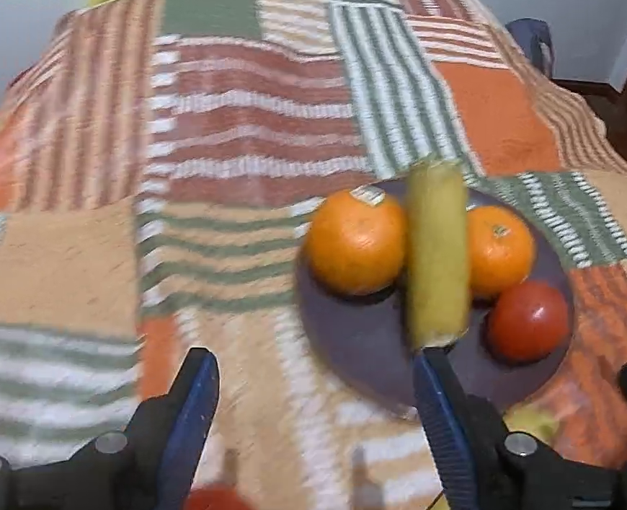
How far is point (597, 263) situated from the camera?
308 mm

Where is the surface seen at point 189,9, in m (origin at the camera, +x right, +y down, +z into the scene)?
(-0.133, -0.260, 0.406)

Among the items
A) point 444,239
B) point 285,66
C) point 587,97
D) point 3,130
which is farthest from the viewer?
point 587,97

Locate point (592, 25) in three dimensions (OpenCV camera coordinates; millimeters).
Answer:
(1238, -1012, 1486)

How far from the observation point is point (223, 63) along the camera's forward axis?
0.383 m

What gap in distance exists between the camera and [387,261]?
257 mm

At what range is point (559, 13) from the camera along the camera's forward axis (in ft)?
4.607

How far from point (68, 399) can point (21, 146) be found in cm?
23.6

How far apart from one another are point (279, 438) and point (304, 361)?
5.2 cm

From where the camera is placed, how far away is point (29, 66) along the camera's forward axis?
100.7cm

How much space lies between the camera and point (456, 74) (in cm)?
45.4

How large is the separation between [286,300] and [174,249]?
0.276 feet

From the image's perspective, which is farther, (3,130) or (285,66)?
(285,66)

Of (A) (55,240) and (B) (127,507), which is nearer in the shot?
(B) (127,507)

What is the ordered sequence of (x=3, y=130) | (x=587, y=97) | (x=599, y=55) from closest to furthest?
(x=3, y=130)
(x=599, y=55)
(x=587, y=97)

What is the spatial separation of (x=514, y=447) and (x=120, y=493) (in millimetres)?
73

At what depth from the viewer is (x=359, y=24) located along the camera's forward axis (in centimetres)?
47.5

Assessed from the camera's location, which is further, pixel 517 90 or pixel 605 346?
pixel 517 90

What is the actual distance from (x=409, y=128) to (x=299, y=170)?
12.3 cm

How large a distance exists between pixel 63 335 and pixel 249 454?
0.135 meters

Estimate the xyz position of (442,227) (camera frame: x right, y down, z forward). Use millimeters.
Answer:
(73, -15, 242)

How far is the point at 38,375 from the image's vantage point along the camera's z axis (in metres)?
0.218

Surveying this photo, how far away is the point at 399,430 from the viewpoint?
0.733 feet
